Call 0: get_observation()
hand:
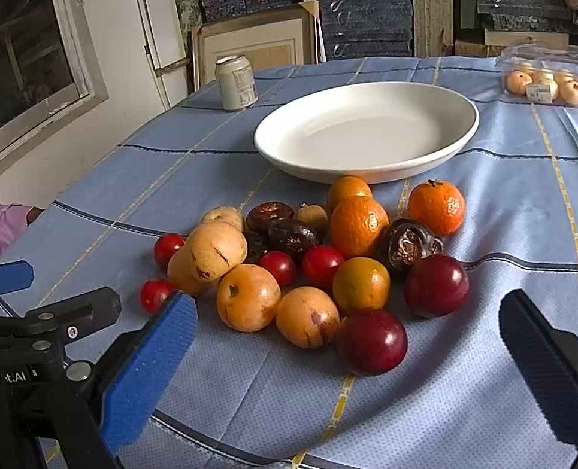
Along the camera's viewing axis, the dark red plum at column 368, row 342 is 18.6 centimetres out.
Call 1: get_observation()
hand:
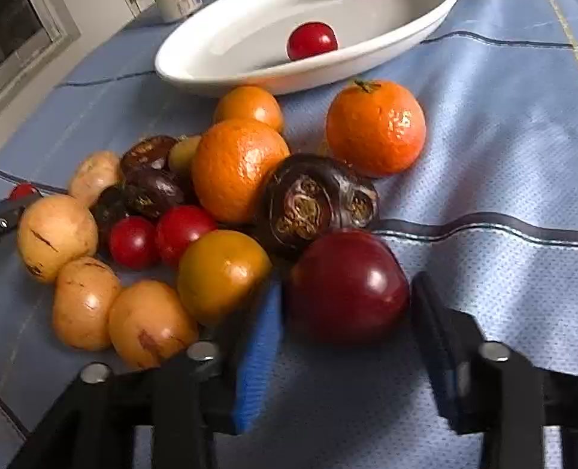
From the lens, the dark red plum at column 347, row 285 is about 10.5 centimetres away.
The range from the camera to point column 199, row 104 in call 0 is 67.2 centimetres.
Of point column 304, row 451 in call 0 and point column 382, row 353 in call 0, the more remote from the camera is point column 382, row 353 in call 0.
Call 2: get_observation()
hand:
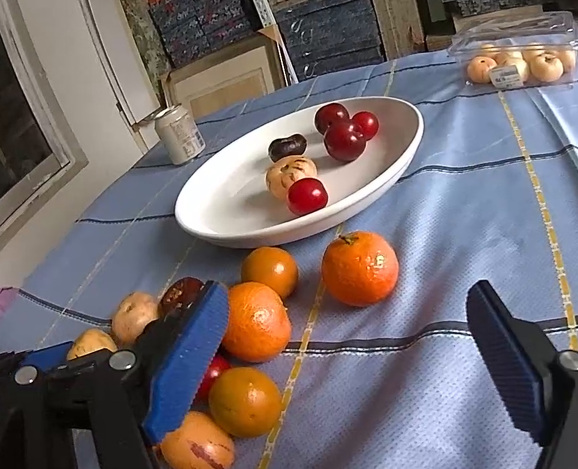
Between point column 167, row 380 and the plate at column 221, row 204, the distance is 31.5 centimetres.
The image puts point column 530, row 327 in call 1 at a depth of 10.4 centimetres.
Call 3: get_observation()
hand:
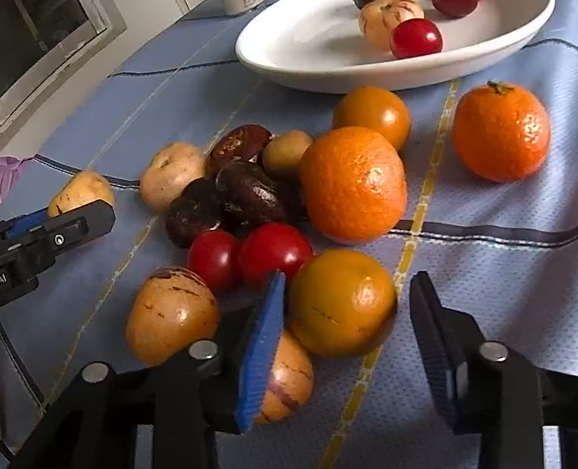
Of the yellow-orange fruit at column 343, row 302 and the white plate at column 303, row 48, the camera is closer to the yellow-orange fruit.
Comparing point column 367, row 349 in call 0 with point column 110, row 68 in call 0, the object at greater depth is point column 110, row 68 in call 0.
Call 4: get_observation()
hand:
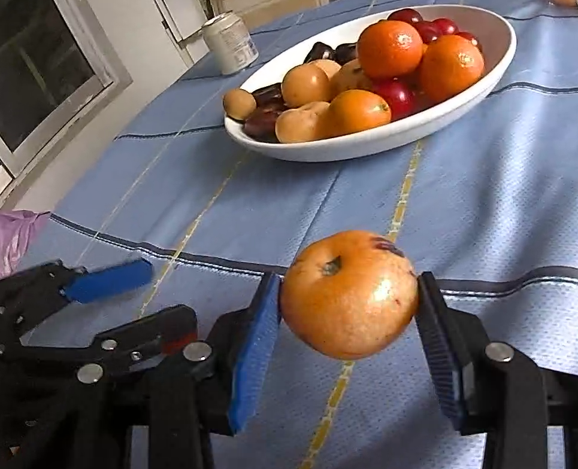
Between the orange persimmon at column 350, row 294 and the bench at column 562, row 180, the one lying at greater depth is the bench.
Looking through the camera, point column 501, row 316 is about 13.1 centimetres away.
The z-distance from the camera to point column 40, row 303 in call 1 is 19.8 centimetres.
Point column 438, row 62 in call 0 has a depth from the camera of 60.1 centimetres.
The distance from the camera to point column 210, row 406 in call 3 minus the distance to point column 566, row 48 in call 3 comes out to -10.2 centimetres.
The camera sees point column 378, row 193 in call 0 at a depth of 33.2 centimetres.
